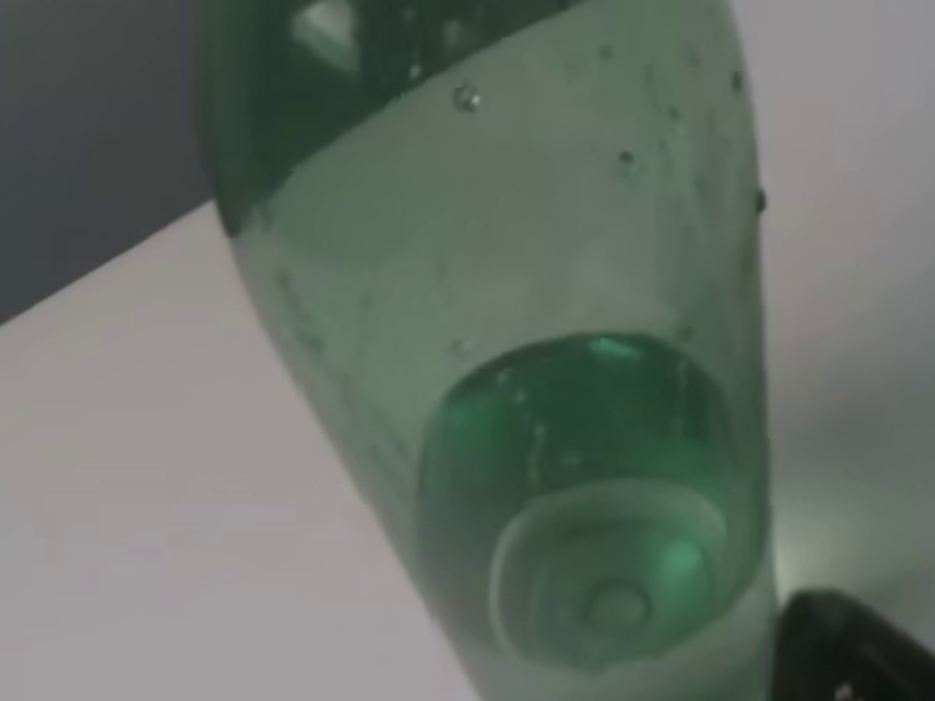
Prompt: How far forward along the approach axis does the bottle at (451, 5) sit relative to the gripper's fingertips?
Response: 2.3 cm

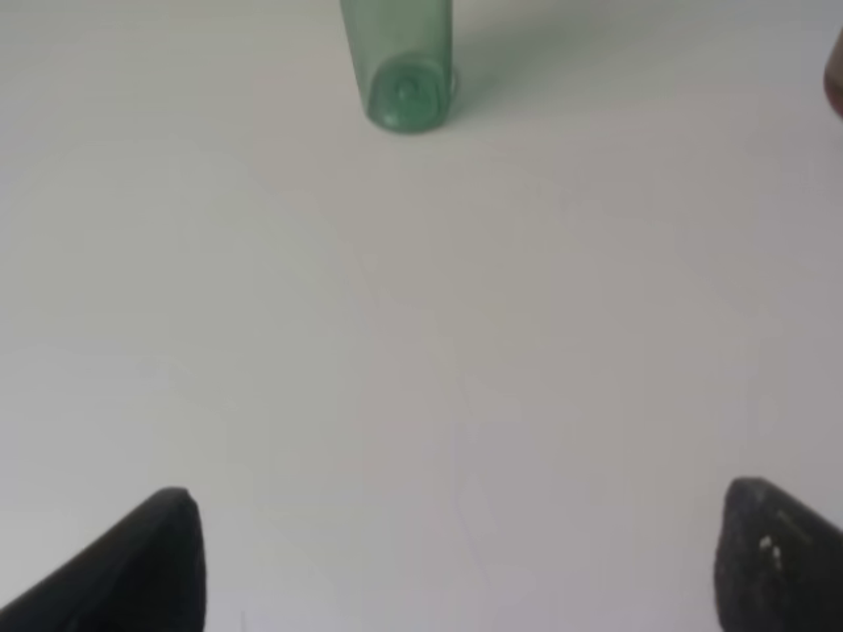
Prompt: How far forward along the approach axis does the bottle at (399, 38) sit relative to the gripper's fingertips?
A) 84.0 cm
B) 36.0 cm
C) 55.0 cm
D) 128.4 cm
Response: B)

